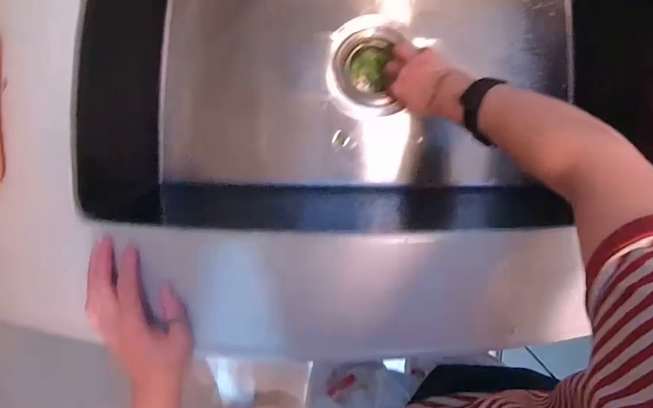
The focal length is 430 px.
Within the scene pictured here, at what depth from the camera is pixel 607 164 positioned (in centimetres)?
23.5

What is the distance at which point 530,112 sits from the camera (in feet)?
1.032

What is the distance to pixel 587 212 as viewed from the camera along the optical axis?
0.250 m

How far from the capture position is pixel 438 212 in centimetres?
78.6

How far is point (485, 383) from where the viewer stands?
403 mm

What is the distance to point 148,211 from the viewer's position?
56.7 cm

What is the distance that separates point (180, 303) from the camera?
0.376 m

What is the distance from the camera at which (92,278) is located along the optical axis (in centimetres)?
35.6
